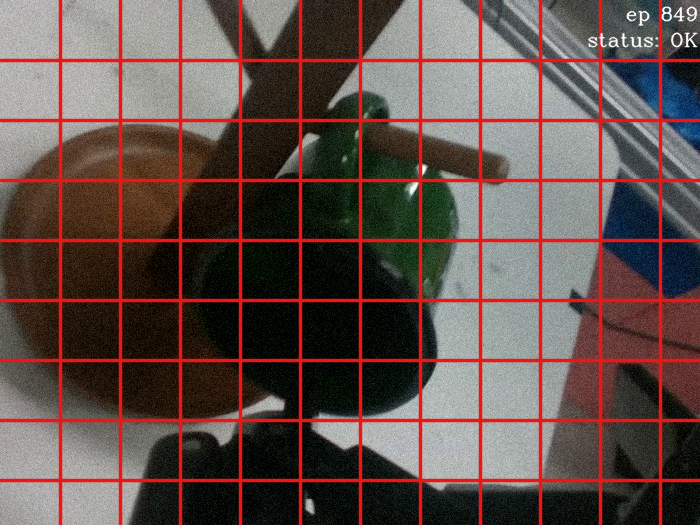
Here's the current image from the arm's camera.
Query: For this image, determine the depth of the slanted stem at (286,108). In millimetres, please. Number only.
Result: 212
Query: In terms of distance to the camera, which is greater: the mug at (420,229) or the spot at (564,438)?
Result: spot at (564,438)
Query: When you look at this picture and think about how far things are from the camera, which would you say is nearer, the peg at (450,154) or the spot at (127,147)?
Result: peg at (450,154)
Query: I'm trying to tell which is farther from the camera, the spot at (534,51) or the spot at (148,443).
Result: spot at (534,51)
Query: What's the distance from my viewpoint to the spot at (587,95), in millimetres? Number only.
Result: 776
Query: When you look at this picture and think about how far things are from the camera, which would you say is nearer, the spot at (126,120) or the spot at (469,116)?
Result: spot at (126,120)
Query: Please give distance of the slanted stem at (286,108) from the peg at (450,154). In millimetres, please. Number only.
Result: 54
